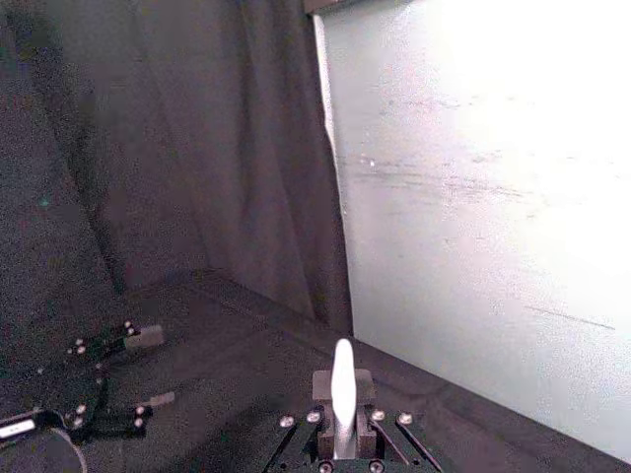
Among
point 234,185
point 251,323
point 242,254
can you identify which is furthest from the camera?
point 242,254

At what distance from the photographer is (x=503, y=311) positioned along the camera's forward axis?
687 millimetres

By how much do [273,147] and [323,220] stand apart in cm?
19.1

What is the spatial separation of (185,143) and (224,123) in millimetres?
85

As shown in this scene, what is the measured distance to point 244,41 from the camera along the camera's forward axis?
0.742 meters

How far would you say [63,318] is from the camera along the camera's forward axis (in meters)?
0.695

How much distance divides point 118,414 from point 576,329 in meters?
0.644

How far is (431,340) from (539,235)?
0.331 meters

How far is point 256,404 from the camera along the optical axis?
1.434ft

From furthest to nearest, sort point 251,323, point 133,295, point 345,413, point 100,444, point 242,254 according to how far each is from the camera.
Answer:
point 242,254
point 133,295
point 251,323
point 100,444
point 345,413

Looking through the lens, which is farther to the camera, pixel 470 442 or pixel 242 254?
pixel 242 254

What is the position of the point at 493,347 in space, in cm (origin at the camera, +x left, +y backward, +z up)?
(-33.4, -72.3, -20.7)

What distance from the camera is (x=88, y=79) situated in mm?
645

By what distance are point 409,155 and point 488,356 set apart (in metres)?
0.412

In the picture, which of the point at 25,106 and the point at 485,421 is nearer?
the point at 485,421

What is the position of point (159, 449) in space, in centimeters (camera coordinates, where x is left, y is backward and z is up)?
(16.0, -39.5, -21.9)

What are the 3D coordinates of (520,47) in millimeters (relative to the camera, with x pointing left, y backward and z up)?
(-290, -543, 267)

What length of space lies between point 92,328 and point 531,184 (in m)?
0.751

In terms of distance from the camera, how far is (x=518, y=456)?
0.332 metres

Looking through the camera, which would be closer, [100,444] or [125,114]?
[100,444]

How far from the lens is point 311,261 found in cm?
90.4

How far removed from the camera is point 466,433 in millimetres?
361

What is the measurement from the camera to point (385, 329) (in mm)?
912
